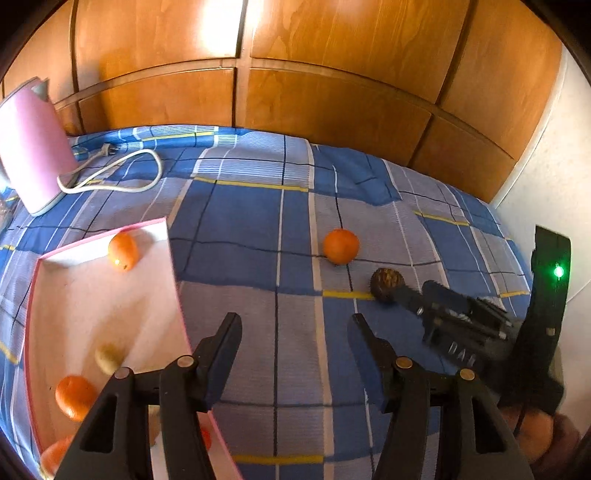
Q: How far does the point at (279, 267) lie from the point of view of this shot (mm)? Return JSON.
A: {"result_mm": 232}
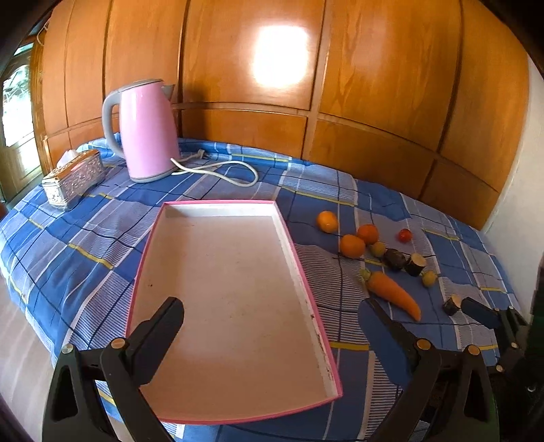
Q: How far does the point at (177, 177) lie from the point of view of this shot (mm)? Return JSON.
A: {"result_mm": 442}
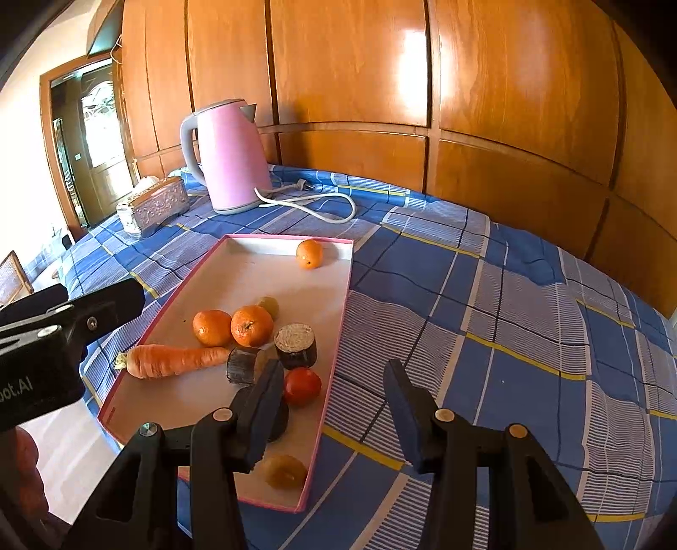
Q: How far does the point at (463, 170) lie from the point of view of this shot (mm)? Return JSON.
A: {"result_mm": 410}
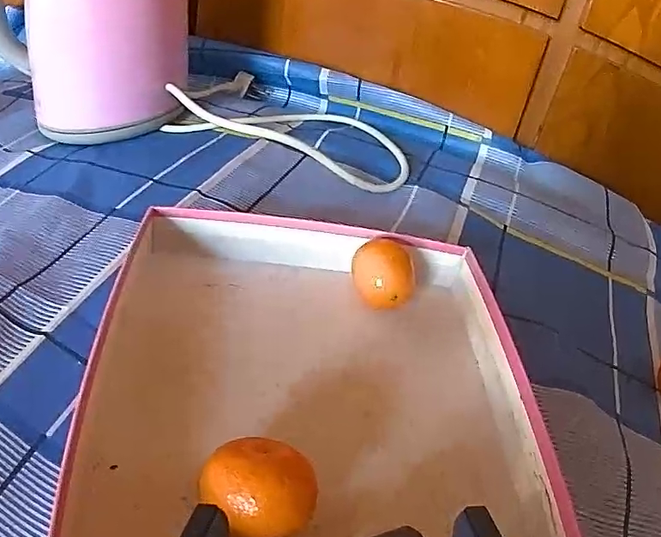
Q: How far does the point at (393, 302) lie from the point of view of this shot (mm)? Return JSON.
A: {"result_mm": 279}
